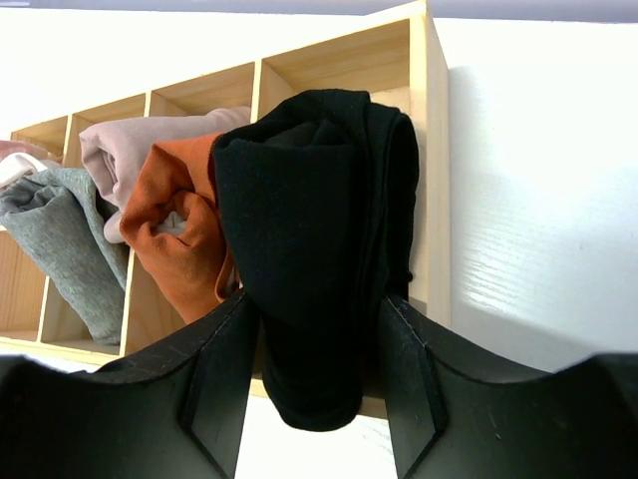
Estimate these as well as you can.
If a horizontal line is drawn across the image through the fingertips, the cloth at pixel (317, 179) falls above it.
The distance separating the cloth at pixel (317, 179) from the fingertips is 2in.
